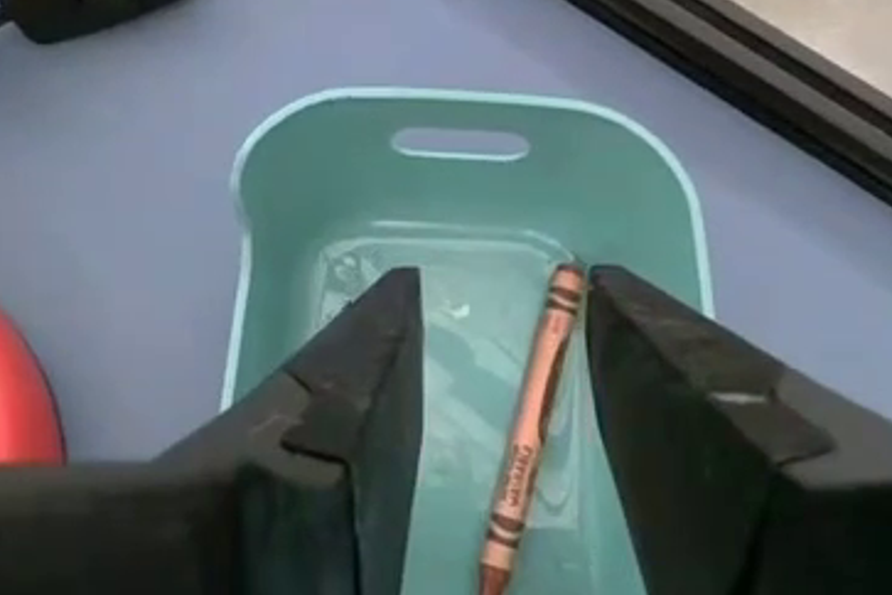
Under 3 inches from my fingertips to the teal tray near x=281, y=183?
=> no
